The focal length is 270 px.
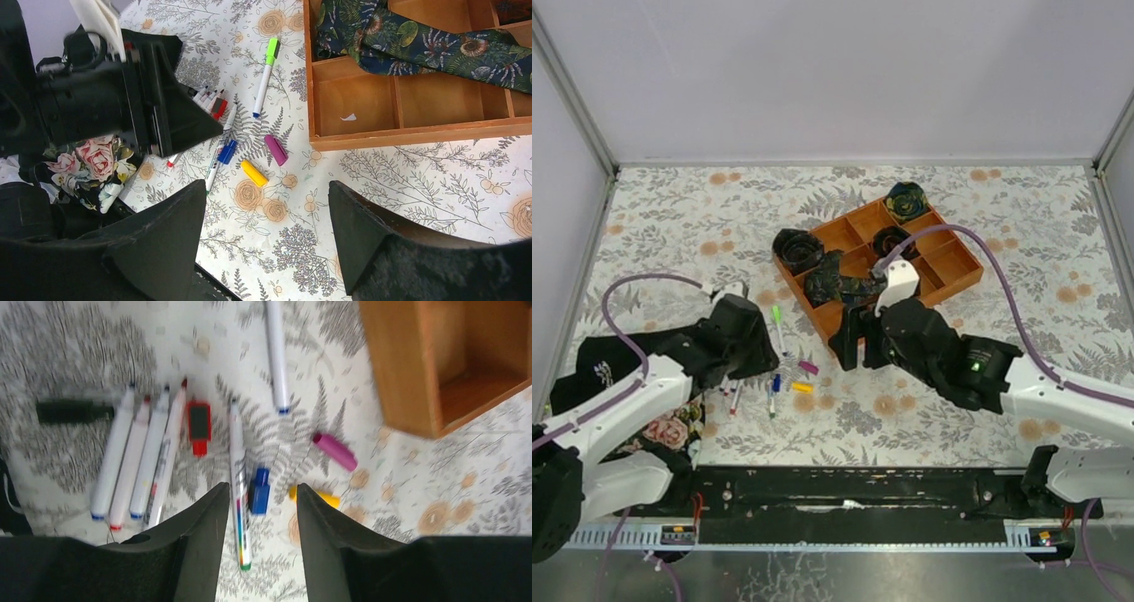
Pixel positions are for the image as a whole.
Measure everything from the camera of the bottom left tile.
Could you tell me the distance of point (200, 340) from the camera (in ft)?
0.521

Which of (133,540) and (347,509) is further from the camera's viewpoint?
(347,509)

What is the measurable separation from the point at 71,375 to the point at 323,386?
0.506ft

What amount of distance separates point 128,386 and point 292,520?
152 mm

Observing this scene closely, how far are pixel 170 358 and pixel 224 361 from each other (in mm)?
32

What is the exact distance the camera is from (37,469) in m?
0.152

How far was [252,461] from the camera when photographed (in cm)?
19.3

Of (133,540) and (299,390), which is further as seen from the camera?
(299,390)

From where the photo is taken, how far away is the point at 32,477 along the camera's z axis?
0.498 feet

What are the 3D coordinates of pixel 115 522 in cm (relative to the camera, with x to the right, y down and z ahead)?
(-9.4, 4.3, 16.6)

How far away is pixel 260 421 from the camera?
186mm

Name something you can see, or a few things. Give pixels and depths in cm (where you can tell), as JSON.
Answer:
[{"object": "blue cap", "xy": [259, 489], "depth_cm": 18.8}, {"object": "green-tipped pen", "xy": [236, 483], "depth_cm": 18.8}, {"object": "black cap", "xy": [75, 411], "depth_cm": 14.0}, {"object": "yellow cap", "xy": [330, 501]}, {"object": "magenta cap", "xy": [334, 451], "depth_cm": 20.1}, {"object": "red cap", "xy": [199, 424], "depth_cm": 16.2}]

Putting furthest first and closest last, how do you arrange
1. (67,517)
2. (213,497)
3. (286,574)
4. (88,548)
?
(286,574), (67,517), (213,497), (88,548)

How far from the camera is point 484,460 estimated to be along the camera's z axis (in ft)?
0.908

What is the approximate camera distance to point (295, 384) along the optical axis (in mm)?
186

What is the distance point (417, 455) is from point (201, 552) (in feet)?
0.755

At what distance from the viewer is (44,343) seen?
0.136 metres

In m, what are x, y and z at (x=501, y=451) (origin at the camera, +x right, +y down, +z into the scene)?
(0.246, -0.002, 0.281)
